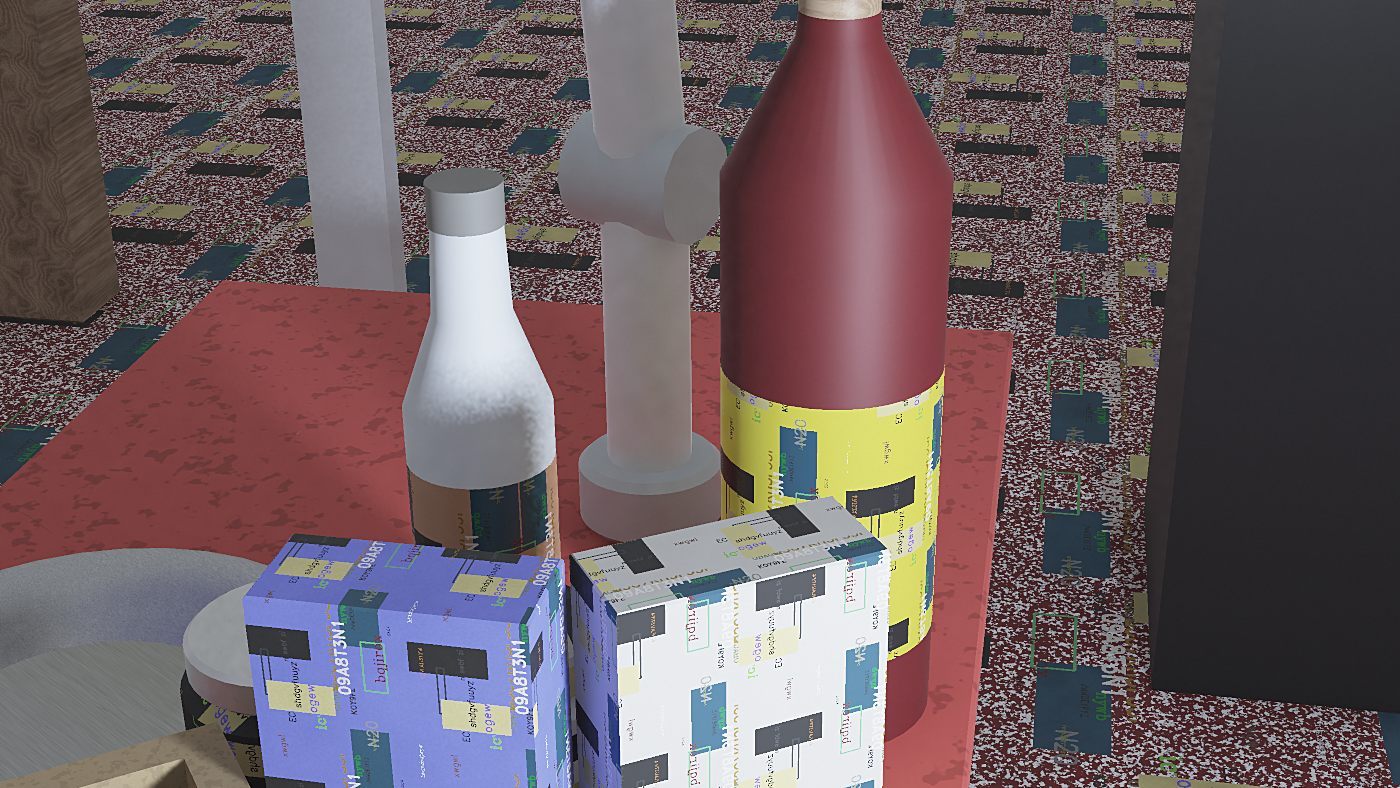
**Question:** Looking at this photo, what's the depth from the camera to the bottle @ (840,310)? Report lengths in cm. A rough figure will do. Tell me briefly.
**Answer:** The camera is separated from the bottle @ (840,310) by 71 centimeters.

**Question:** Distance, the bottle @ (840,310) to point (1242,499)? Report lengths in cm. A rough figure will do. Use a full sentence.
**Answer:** Measured point to point, the bottle @ (840,310) and point (1242,499) are 117 centimeters apart.

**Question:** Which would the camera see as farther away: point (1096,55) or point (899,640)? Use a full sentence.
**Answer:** Between point (1096,55) and point (899,640), the more distant from the lens is point (1096,55).

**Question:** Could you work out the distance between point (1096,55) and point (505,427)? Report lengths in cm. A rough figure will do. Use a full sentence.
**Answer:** The segment joining point (1096,55) and point (505,427) has a length of 337 centimeters.

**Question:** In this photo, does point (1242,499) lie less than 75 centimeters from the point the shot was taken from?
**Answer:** No

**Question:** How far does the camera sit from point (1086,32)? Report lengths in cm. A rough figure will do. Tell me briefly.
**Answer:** The range from the camera to point (1086,32) is 408 centimeters.

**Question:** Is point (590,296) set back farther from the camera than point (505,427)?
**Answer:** Yes

